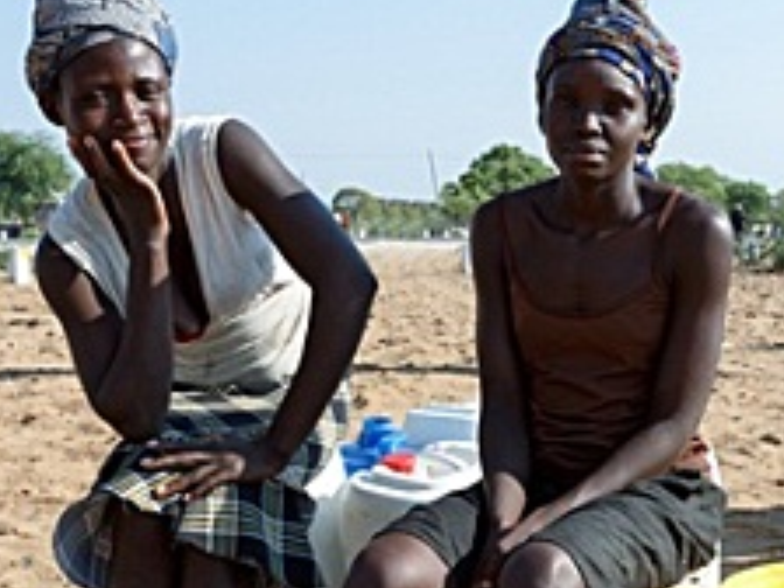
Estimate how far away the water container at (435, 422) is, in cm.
361.6
